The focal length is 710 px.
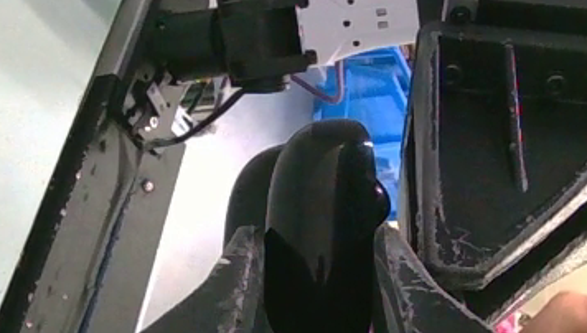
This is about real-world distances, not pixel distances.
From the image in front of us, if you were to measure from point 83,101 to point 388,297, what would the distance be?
0.510 meters

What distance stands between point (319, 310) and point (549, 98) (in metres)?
0.103

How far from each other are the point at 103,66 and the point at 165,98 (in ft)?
0.238

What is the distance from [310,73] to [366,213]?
879 mm

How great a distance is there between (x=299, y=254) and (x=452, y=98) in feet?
0.262

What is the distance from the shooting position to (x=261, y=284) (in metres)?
0.118

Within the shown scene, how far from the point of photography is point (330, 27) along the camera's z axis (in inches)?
23.22

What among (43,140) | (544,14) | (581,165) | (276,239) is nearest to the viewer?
(276,239)

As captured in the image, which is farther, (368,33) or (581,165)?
(368,33)

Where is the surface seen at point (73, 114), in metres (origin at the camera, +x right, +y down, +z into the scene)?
(-0.168, -0.040, 0.555)

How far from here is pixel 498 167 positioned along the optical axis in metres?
0.172

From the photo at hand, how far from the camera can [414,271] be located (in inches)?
4.41

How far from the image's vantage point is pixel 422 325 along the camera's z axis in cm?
9.0

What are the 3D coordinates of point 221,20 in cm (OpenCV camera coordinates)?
(-6.0, -12.5, 60.9)

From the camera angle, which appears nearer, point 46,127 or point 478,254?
point 478,254

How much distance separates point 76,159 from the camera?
554 mm

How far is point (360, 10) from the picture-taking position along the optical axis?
1.921 feet

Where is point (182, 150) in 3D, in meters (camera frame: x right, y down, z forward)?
(-0.104, -0.015, 0.682)

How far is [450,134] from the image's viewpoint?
0.181 meters

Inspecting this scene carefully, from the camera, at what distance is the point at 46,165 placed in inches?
20.63

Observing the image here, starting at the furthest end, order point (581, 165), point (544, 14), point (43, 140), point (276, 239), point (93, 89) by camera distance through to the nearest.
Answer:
point (93, 89) > point (43, 140) > point (544, 14) > point (581, 165) > point (276, 239)

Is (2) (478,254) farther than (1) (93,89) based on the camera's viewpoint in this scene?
No

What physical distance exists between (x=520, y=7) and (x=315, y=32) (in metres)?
0.396
